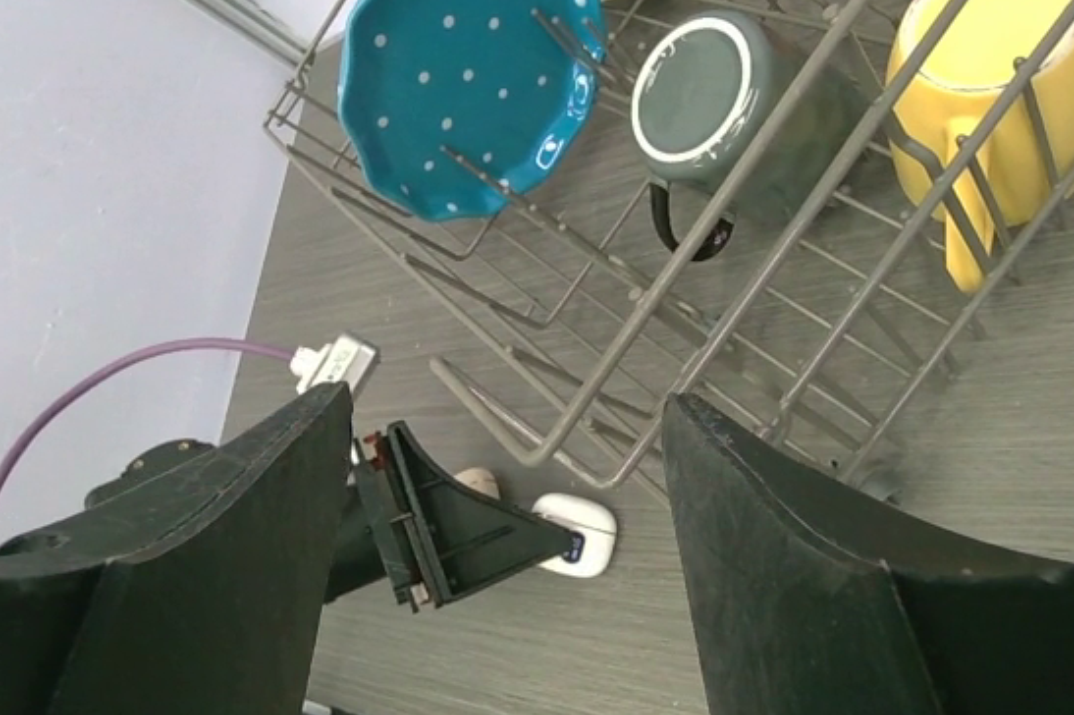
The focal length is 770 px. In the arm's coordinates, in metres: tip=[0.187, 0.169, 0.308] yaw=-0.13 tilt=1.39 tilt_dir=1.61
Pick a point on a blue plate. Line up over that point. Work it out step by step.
Blue plate: pixel (450, 63)
Where the gripper would land: (932, 577)
Gap right in the image ≈ -0.167 m
Gap up in the image ≈ 0.295 m
Image right, in the arm's axes = (cos(yaw), sin(yaw)) = (cos(-0.13), sin(-0.13)) = (0.992, -0.130)
Image up, in the arm's axes = (-sin(yaw), cos(yaw)) = (0.130, 0.992)
Move = gap right * image right + gap up * image up = -0.167 * (0.992, -0.130) + 0.295 * (0.130, 0.992) = (-0.127, 0.314) m
New position = tip + move = (0.187, 0.169) + (-0.127, 0.314) = (0.060, 0.483) m
Length of the move = sqrt((-0.127)^2 + 0.314^2) = 0.339 m
Already lined up (within 0.02 m)? 0.339 >= 0.02, so no
